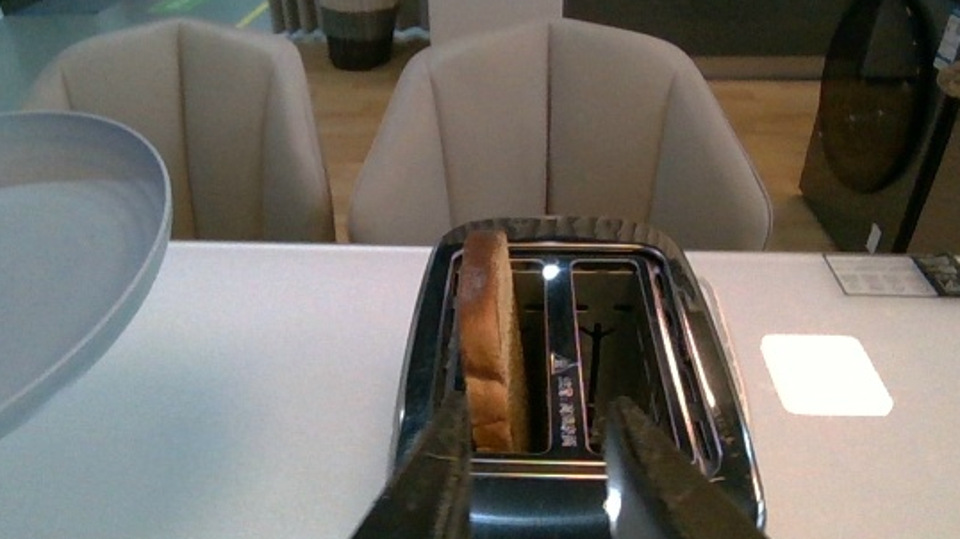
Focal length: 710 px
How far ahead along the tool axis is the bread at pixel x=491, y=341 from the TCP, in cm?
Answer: 17.5
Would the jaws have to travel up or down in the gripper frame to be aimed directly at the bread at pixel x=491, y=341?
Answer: down
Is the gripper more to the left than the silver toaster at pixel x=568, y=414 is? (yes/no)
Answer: yes
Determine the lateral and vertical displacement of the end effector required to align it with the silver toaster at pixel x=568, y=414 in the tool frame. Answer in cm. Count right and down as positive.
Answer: [3.1, 14.7]
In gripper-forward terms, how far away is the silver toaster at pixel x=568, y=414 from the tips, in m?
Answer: 0.162
